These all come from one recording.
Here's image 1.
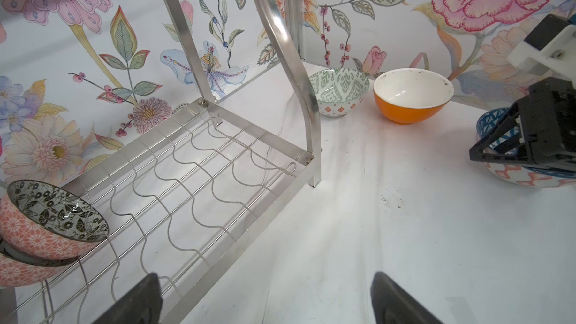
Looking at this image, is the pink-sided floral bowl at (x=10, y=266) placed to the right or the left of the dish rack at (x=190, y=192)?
left

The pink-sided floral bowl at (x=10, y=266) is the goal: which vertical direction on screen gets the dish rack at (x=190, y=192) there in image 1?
down

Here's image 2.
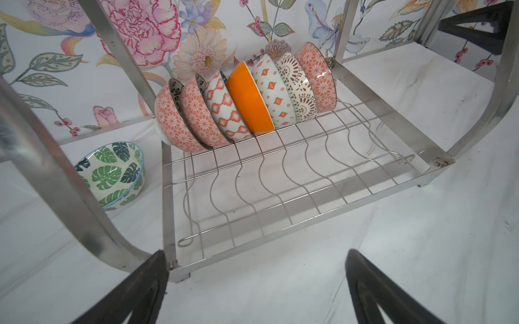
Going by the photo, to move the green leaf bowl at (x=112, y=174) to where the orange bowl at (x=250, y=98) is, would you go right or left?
right

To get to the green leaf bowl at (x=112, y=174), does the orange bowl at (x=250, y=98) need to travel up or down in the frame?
down

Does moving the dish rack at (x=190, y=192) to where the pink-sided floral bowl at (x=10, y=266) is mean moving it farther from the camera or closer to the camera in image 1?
closer

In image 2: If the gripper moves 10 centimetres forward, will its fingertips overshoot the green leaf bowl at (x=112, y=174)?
no

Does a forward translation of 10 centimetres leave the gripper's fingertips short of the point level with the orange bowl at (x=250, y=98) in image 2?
yes

